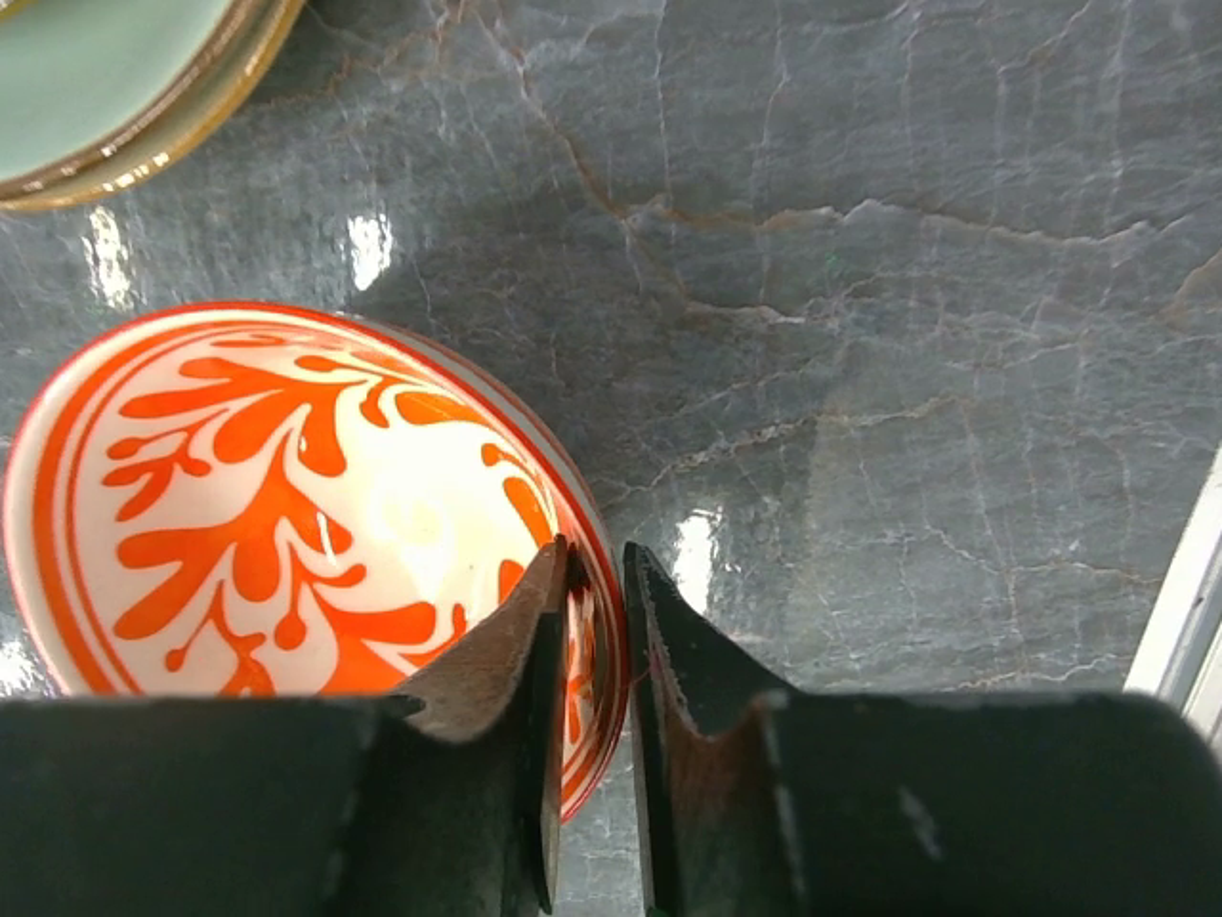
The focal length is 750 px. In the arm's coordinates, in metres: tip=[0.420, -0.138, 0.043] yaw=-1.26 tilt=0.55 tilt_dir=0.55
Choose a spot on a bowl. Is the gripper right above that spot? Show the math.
Bowl: pixel (264, 497)
Spot straight below the gripper: (598, 564)
Offset right in the image ~ -0.074 m
Offset up in the image ~ 0.007 m
Image right, in the arm's axes = (cos(yaw), sin(yaw)) = (cos(-1.26), sin(-1.26)) = (0.306, -0.952)
Image up, in the arm's axes = (-sin(yaw), cos(yaw)) = (0.952, 0.306)
Move = offset right * image right + offset up * image up = -0.074 * (0.306, -0.952) + 0.007 * (0.952, 0.306) = (-0.016, 0.073) m
Goal = tip + move = (0.420, -0.138) + (-0.016, 0.073) = (0.404, -0.065) m
Length of the move = sqrt((-0.016)**2 + 0.073**2) = 0.075 m
Lined up (within 0.02 m)? 0.075 >= 0.02, so no
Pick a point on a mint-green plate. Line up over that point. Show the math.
Mint-green plate: pixel (90, 67)
Spot straight below the gripper: (598, 564)
Offset right in the image ~ -0.084 m
Offset up in the image ~ 0.090 m
Image right, in the arm's axes = (cos(yaw), sin(yaw)) = (cos(-1.26), sin(-1.26)) = (0.306, -0.952)
Image up, in the arm's axes = (-sin(yaw), cos(yaw)) = (0.952, 0.306)
Move = offset right * image right + offset up * image up = -0.084 * (0.306, -0.952) + 0.090 * (0.952, 0.306) = (0.060, 0.108) m
Goal = tip + move = (0.420, -0.138) + (0.060, 0.108) = (0.480, -0.030) m
Length of the move = sqrt(0.060**2 + 0.108**2) = 0.124 m
Lined up to begin with (within 0.02 m)? 0.124 >= 0.02, so no
